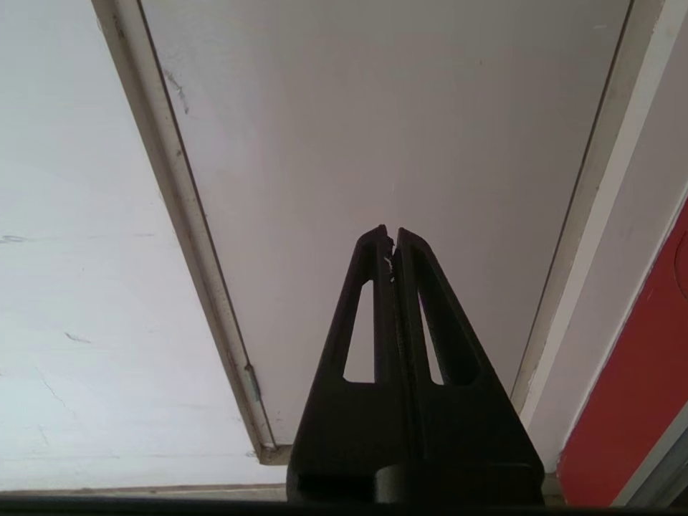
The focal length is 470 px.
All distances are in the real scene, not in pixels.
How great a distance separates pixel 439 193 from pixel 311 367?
41.5 cm

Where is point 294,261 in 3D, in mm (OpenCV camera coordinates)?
(-73, 5, 701)

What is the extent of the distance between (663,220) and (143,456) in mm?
1083

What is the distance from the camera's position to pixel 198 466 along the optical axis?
1.058 meters

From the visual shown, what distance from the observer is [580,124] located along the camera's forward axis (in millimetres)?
562

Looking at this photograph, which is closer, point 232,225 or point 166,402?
point 232,225

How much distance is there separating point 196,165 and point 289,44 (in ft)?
0.641

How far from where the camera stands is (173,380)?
0.845m

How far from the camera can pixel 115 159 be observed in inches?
22.14

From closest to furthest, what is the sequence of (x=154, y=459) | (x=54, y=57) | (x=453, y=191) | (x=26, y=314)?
(x=54, y=57) → (x=453, y=191) → (x=26, y=314) → (x=154, y=459)

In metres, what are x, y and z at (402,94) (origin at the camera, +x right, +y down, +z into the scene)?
(0.068, -0.190, 0.540)

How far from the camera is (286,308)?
2.509ft

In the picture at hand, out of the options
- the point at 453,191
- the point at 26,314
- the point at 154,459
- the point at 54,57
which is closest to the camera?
the point at 54,57

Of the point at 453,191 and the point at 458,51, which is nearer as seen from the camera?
the point at 458,51

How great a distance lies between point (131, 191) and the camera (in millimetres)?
591

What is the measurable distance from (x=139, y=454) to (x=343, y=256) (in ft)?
2.336

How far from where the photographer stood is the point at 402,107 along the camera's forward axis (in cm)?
54.9

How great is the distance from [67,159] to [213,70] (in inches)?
8.37

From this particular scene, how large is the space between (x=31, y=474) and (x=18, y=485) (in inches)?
3.33

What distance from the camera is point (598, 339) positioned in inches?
29.79

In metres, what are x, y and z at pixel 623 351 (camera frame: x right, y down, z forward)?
(0.448, 0.149, 0.731)

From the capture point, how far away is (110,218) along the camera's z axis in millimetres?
617

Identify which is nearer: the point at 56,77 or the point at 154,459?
the point at 56,77
